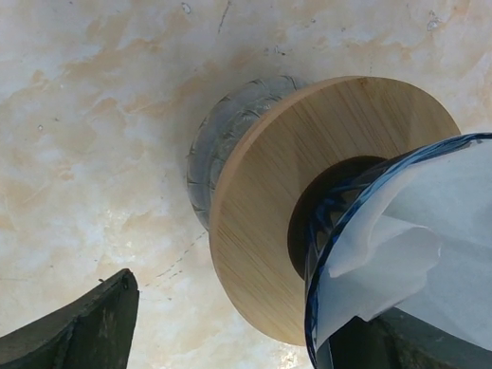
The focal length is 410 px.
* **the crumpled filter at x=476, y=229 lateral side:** Right.
